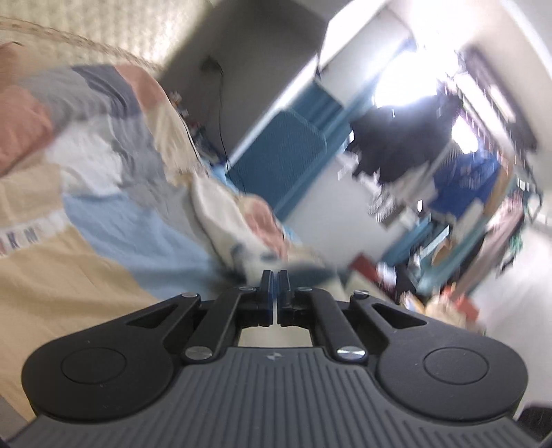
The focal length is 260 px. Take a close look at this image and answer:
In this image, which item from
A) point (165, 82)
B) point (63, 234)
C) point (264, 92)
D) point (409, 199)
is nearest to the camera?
point (63, 234)

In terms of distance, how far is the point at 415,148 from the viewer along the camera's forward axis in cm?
128.5

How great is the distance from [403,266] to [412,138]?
1.437 meters

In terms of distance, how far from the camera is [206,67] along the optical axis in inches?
48.78

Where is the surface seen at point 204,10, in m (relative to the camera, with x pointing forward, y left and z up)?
(0.805, 0.306, 0.862)

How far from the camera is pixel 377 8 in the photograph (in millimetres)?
1340

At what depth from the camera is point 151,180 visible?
1.721 feet

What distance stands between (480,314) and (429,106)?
6.476 feet

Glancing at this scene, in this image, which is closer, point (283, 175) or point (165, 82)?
point (165, 82)

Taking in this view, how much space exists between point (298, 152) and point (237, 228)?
0.972 m

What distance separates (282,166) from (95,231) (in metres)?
1.237

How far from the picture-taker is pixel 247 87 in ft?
4.318

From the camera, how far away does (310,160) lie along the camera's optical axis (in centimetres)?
145.9

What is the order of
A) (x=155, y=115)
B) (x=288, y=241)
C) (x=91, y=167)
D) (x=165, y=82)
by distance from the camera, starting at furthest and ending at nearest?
(x=165, y=82)
(x=288, y=241)
(x=155, y=115)
(x=91, y=167)

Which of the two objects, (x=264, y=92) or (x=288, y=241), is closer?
(x=288, y=241)

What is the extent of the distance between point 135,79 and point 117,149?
0.279 meters

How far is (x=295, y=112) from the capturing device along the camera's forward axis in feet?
6.895

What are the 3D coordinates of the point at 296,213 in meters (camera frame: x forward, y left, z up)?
(2.448, -0.184, 0.018)

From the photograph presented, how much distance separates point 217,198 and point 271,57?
104.3 centimetres

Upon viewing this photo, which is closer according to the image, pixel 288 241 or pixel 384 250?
pixel 288 241

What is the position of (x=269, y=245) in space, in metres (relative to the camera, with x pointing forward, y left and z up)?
(0.681, 0.020, -0.080)

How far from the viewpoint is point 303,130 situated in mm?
1424

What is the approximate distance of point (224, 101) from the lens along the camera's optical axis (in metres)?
1.340
